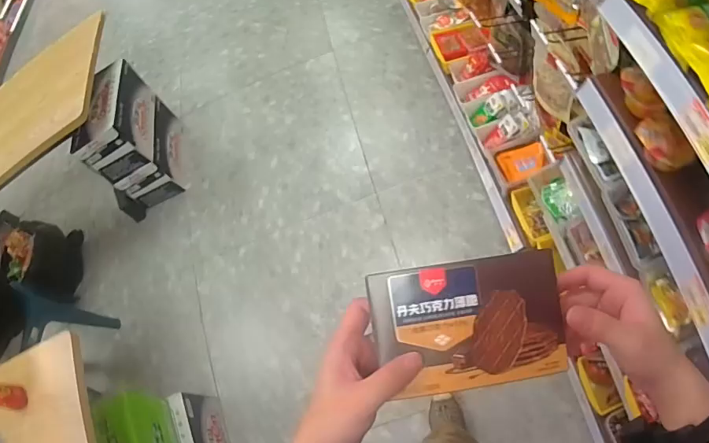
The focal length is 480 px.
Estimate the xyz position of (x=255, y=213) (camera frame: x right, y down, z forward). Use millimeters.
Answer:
(-409, -36, 1967)

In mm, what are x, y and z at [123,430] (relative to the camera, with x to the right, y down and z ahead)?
(-729, 590, 1243)

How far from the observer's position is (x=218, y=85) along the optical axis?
2.32 metres

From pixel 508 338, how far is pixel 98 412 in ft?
4.63

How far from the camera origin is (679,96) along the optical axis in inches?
17.78

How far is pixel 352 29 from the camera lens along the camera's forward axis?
2255 mm

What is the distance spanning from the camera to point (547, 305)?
35.2 centimetres

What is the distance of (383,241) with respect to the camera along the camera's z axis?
5.831 feet

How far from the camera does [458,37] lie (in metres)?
1.77

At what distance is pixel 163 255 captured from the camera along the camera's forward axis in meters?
2.00

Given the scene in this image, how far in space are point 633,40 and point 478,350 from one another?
440 millimetres

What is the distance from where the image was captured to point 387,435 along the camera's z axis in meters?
1.50

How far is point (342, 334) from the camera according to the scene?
394 mm

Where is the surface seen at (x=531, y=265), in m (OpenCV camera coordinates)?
(0.138, 0.033, 0.358)

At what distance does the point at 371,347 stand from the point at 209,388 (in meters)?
1.50
